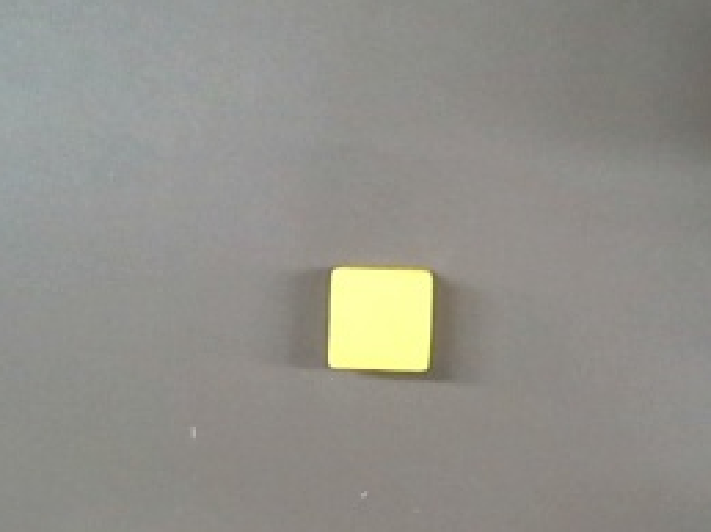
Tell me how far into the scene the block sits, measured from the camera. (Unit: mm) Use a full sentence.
The range from the camera to the block is 523 millimetres.
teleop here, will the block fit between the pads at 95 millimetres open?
Yes.
